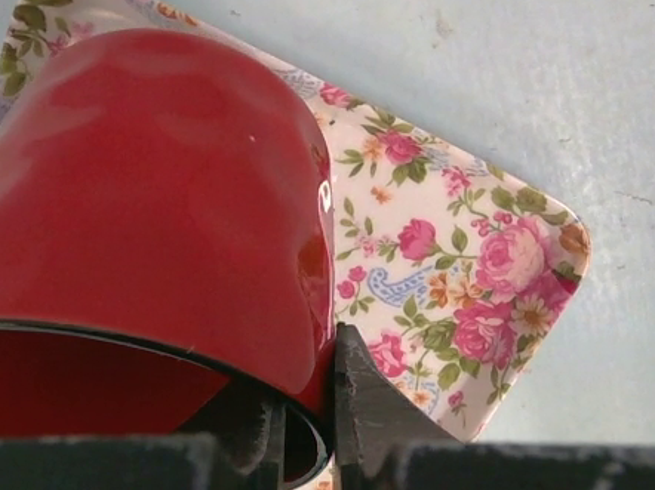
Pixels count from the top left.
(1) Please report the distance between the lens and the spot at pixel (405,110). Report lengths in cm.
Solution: Approximately 20.4cm
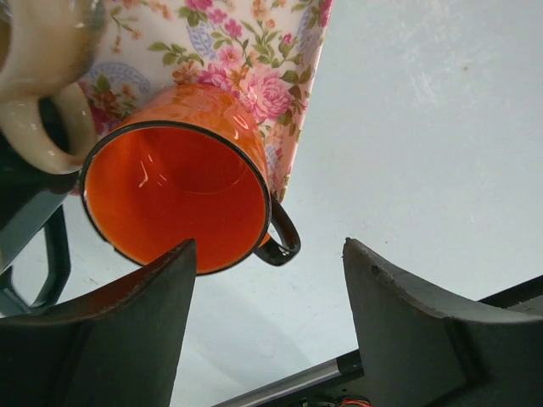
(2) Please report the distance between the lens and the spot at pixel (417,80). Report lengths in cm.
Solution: Approximately 21.7cm
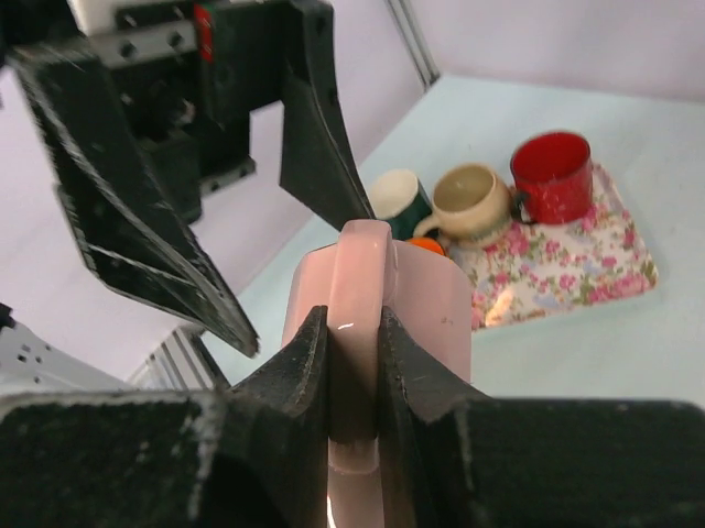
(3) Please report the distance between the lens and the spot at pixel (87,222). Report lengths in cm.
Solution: Approximately 16.9cm
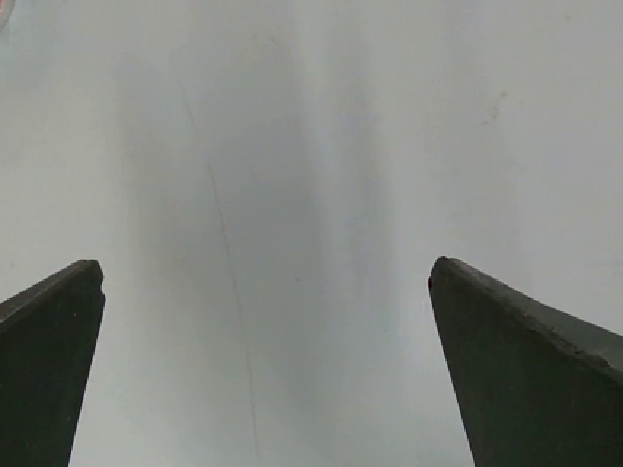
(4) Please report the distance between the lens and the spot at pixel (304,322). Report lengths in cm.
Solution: Approximately 33.6cm
